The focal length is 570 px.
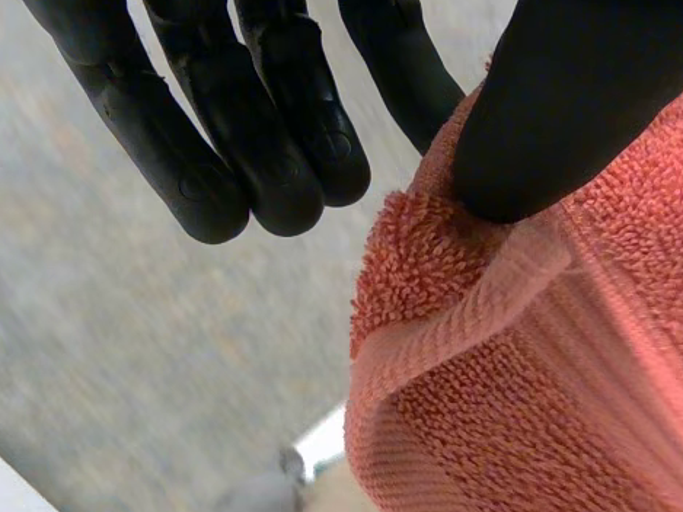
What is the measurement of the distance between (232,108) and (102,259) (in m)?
0.558

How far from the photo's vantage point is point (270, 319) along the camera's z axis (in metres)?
0.690

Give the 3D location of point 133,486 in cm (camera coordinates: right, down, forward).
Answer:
(-24.2, 26.8, 67.1)

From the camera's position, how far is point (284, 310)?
2.274 ft

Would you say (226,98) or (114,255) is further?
(114,255)

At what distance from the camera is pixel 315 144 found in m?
0.129

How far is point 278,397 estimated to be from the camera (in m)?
0.708

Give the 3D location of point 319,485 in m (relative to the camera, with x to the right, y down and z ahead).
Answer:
(-0.016, 0.174, 0.438)

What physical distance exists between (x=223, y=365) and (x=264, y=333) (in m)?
0.060

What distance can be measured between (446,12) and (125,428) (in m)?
0.625

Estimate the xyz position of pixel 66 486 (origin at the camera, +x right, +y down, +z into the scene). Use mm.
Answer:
(-308, 259, 648)

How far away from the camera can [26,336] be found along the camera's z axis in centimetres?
61.3

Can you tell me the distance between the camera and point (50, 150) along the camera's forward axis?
0.595m

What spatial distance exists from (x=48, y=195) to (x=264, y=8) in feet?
1.815

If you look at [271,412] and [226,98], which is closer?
[226,98]

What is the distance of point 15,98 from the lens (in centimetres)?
57.8

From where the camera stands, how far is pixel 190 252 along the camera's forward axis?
0.651 metres

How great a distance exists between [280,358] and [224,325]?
0.264 ft

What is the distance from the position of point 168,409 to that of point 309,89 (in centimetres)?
61.3

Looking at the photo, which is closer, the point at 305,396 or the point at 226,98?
the point at 226,98

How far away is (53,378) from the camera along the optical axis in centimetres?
62.7
